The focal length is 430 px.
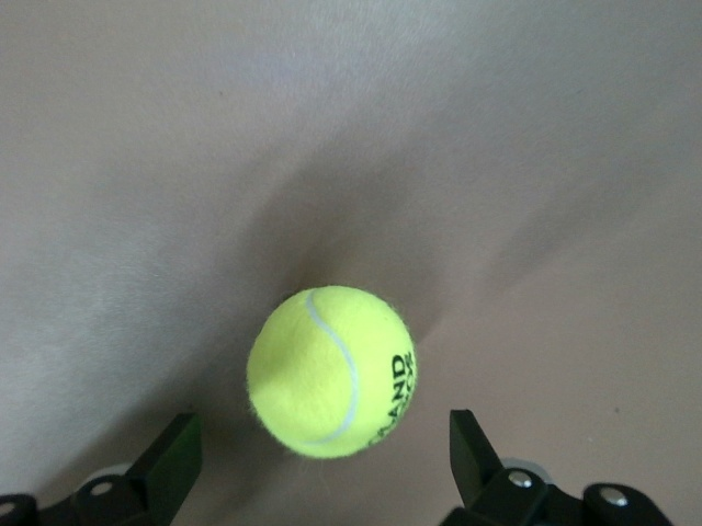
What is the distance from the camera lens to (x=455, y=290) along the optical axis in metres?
0.21

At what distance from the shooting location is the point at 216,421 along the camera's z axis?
215 mm

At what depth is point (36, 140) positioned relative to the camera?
167 millimetres

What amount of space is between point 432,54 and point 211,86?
0.299 ft

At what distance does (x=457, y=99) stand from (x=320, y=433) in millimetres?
146

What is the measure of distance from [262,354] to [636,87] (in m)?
0.20

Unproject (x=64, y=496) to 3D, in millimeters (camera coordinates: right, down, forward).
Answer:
(-150, 121, 218)

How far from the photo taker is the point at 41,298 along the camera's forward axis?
186 millimetres

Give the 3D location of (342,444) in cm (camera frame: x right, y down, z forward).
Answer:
(-0.4, 6.6, 15.5)

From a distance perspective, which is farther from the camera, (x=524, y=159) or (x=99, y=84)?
(x=524, y=159)

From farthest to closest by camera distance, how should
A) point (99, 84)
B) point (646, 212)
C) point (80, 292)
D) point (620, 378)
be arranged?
1. point (620, 378)
2. point (646, 212)
3. point (80, 292)
4. point (99, 84)

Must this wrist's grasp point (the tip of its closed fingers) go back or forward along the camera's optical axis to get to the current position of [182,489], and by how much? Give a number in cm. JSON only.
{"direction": "back", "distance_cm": 3.1}

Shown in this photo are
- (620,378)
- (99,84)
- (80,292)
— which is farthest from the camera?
(620,378)

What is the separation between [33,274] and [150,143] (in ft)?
0.26

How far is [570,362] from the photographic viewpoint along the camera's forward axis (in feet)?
0.75

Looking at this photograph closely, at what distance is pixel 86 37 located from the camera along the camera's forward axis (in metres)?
0.16

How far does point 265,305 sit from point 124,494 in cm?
10.5

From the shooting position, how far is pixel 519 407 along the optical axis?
0.23m

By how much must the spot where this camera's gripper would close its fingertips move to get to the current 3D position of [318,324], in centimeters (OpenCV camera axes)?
(-0.2, -3.8, -0.9)

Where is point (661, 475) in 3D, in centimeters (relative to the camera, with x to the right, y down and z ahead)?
(19.3, 13.2, 26.4)

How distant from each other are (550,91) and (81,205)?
206 millimetres

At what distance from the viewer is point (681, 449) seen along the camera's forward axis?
0.850 feet

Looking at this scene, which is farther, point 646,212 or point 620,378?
point 620,378

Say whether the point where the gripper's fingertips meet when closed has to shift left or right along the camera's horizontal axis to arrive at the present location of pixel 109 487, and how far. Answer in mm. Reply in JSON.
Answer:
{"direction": "left", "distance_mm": 49}

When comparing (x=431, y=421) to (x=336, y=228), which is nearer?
(x=336, y=228)

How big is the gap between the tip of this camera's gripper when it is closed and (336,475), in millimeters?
90

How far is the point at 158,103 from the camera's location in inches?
6.62
